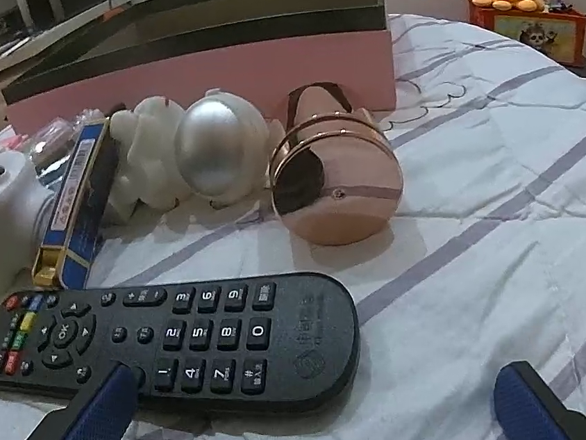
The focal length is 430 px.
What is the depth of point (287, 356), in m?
0.109
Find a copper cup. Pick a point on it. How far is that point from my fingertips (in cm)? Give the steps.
Where the fingertips would meet: pixel (316, 362), depth ≈ 12.9 cm
Copper cup: pixel (334, 172), depth ≈ 13.6 cm
Forward = object depth - fingertip depth = 13.6 - 12.9 = 0.7 cm
Right of the fingertips ≈ 0.6 cm
Down from the fingertips ≈ -6.0 cm
Straight-line distance = √(forward² + right² + down²) = √(0.7² + 0.6² + (-6.0)²) = 6.1 cm
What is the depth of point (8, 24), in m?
1.167
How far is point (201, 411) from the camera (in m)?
0.107
